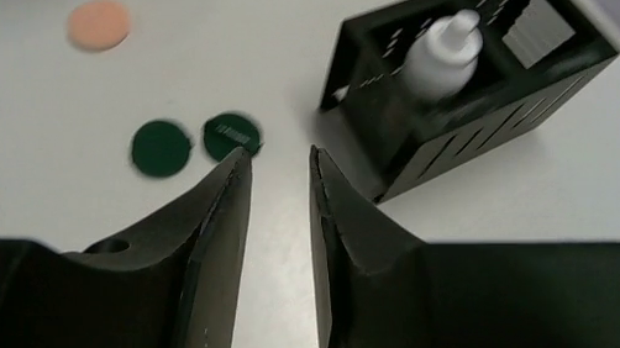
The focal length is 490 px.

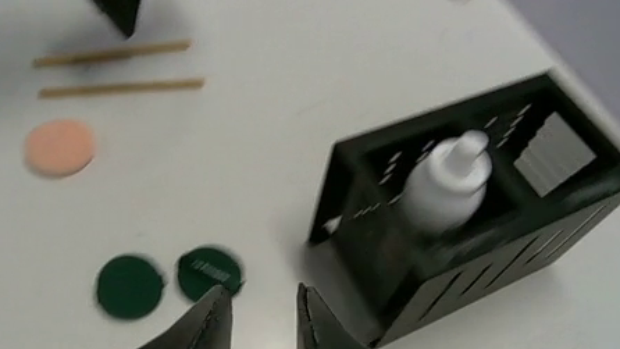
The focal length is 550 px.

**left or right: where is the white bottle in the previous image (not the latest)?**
Right.

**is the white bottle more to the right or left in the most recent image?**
Right.

